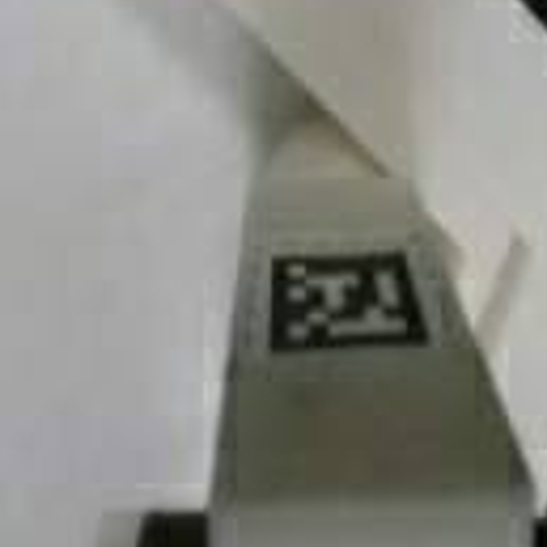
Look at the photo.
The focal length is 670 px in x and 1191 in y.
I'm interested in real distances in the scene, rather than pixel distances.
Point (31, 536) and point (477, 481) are 5.1 inches apart.
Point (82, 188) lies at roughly 5.8 inches from the camera.
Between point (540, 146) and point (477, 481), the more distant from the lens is point (540, 146).
